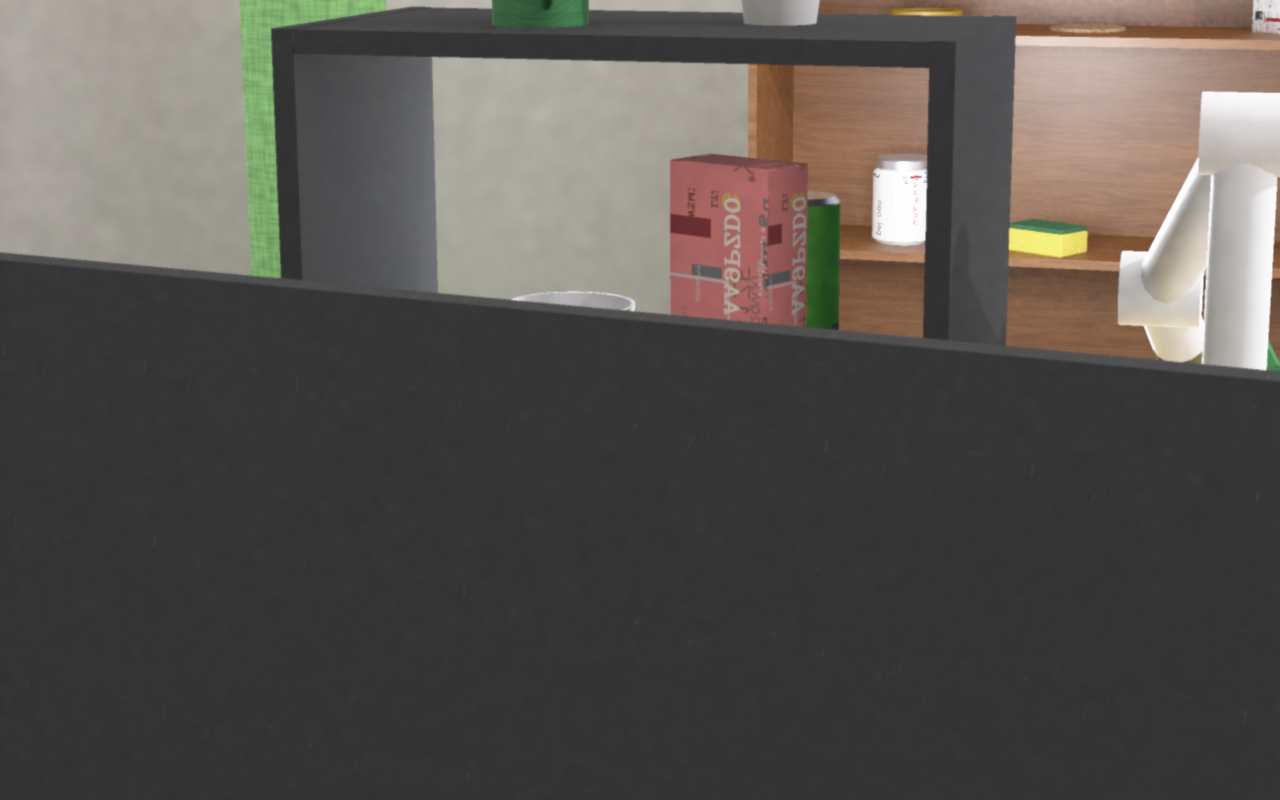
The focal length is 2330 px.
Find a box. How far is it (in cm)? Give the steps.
Location: (738, 239)
Opposite edges: (670, 239), (806, 241)
Apparent span = sqrt((806 - 670)^2 + (241 - 239)^2) = 136 px
True span: about 10.1 cm
Distance from the camera = focal length * true span / apparent span = 2330 * 10.1 / 136 = 173.0 cm
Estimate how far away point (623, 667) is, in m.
1.171
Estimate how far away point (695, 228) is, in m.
1.675
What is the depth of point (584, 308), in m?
1.157
